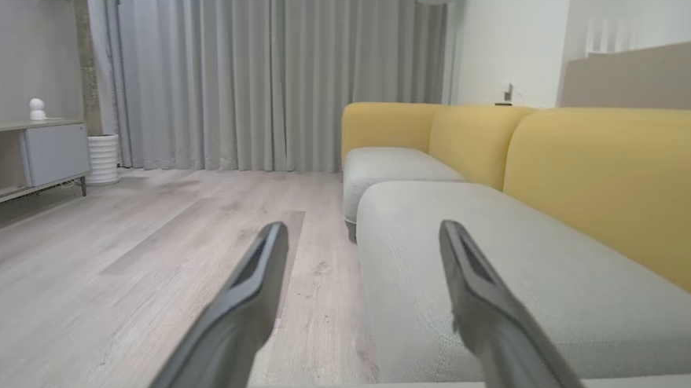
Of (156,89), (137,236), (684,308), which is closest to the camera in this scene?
(684,308)

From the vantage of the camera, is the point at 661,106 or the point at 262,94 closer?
the point at 661,106

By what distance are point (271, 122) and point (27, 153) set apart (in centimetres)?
188.2

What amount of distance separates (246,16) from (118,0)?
104.0cm

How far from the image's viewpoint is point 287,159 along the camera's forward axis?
3658mm

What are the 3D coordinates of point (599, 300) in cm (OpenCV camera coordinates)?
(42.0, 17.6, 60.4)

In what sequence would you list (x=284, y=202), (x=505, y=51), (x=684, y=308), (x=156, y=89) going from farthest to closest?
1. (x=156, y=89)
2. (x=284, y=202)
3. (x=505, y=51)
4. (x=684, y=308)

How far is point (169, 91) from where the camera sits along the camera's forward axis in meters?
3.47

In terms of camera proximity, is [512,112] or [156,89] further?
[156,89]

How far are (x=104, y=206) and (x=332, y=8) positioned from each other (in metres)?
2.41

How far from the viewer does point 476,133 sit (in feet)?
6.12

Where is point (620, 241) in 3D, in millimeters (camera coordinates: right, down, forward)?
(678, 117, 901)

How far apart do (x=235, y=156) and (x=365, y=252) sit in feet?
8.94

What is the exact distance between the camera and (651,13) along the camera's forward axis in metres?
1.50

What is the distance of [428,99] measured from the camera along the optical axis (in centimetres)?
362.1

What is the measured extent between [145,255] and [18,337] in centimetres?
61.1

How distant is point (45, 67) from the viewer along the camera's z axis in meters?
2.65

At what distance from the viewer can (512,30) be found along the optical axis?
2185 millimetres

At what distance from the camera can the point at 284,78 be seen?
11.504 ft

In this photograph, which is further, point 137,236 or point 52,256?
point 137,236

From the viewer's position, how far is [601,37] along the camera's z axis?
62.39 inches

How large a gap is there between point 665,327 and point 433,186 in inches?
36.10

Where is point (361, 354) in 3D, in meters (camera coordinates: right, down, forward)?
(0.042, 0.436, 1.024)
